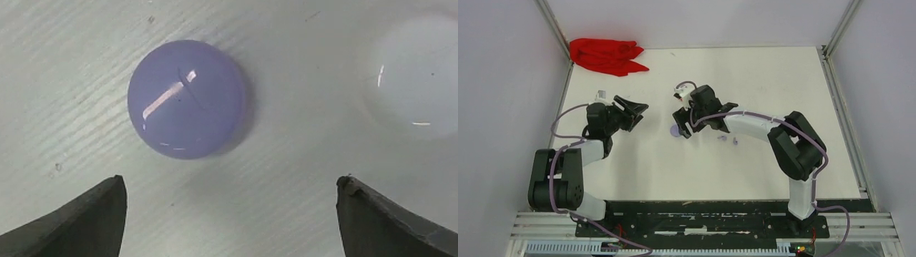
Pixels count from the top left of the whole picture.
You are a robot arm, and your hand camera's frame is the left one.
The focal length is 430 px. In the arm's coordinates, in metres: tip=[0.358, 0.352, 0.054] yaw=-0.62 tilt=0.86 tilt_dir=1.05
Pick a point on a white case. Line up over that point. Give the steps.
White case: pixel (430, 76)
Where the gripper would land: (242, 172)
Gap right in the picture: about 0.073 m
Gap up in the picture: about 0.039 m
Picture right, in the arm's axes = (cos(yaw), sin(yaw)) = (cos(-0.62), sin(-0.62)) = (0.814, -0.581)
Picture up, in the arm's axes = (-sin(yaw), cos(yaw)) = (0.581, 0.814)
Move = gap right * picture right + gap up * picture up = 0.073 * (0.814, -0.581) + 0.039 * (0.581, 0.814) = (0.082, -0.011) m
Goal = tip + move = (0.358, 0.352) + (0.082, -0.011) = (0.440, 0.341) m
Length of the move = sqrt(0.082^2 + (-0.011)^2) = 0.083 m
Lined up to begin with (within 0.02 m)? 0.083 >= 0.02, so no
